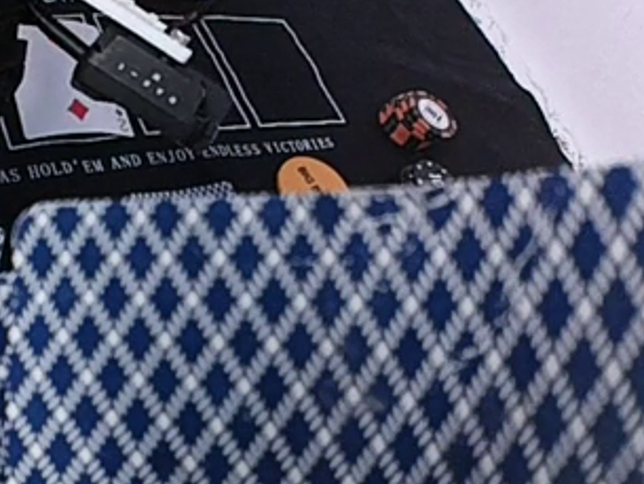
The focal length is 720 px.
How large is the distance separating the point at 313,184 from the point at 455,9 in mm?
338

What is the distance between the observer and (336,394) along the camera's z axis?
0.048m

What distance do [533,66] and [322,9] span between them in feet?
0.824

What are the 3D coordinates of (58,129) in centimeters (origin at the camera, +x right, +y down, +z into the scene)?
(-13.1, -5.8, 34.4)

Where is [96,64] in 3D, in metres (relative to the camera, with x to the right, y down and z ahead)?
(-0.073, -0.060, 0.226)

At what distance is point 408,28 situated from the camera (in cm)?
59.3

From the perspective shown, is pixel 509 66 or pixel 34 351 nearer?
pixel 34 351

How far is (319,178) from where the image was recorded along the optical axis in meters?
0.425

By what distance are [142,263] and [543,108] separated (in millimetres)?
651

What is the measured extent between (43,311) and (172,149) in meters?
0.342

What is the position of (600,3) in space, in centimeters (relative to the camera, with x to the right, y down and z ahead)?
(26.1, -22.2, 61.4)

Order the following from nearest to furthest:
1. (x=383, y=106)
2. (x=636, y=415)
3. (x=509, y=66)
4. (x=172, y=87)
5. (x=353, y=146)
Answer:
(x=636, y=415) → (x=172, y=87) → (x=353, y=146) → (x=383, y=106) → (x=509, y=66)

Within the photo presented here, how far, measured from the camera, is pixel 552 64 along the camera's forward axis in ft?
2.176

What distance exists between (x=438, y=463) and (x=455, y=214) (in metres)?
0.017

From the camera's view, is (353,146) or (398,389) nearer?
(398,389)

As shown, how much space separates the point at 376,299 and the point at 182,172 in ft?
1.107

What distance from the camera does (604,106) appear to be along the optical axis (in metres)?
0.628

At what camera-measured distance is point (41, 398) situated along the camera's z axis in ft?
0.155

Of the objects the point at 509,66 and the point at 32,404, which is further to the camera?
the point at 509,66

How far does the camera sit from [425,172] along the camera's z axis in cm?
46.2

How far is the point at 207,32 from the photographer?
0.450m

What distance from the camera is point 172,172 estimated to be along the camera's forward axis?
370 mm

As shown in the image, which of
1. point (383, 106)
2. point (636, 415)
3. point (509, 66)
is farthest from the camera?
point (509, 66)
